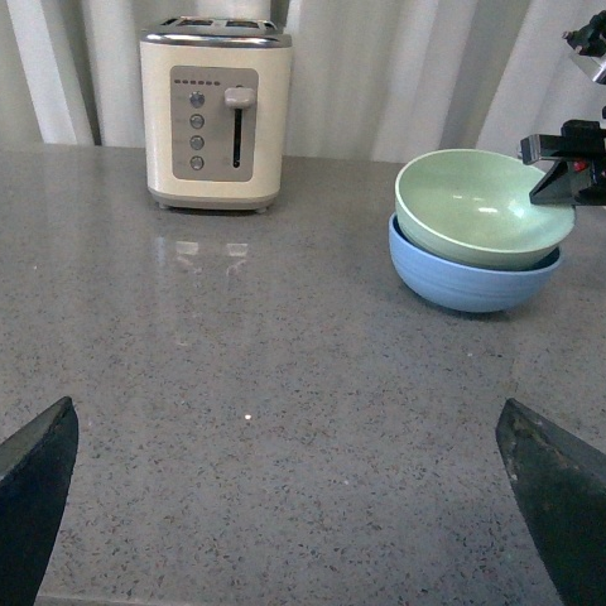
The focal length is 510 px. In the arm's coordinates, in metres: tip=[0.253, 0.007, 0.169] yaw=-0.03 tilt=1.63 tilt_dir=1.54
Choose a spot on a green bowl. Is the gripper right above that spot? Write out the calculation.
Green bowl: at (479, 208)
Spot straight below the gripper: below the image
Gap right in the image ≈ 0.212 m
Gap up in the image ≈ 0.361 m
Image right, in the arm's axes = (cos(yaw), sin(yaw)) = (cos(-0.03), sin(-0.03)) = (1.000, -0.030)
Image up, in the arm's axes = (-sin(yaw), cos(yaw)) = (0.030, 1.000)
Move = gap right × image right + gap up × image up = 0.212 × (1.000, -0.030) + 0.361 × (0.030, 1.000) = (0.223, 0.355) m
Goal = tip + move = (0.253, 0.007) + (0.223, 0.355) = (0.476, 0.362) m
Length of the move = √(0.223² + 0.355²) = 0.419 m
Lined up (within 0.02 m)? 0.419 ≥ 0.02, so no
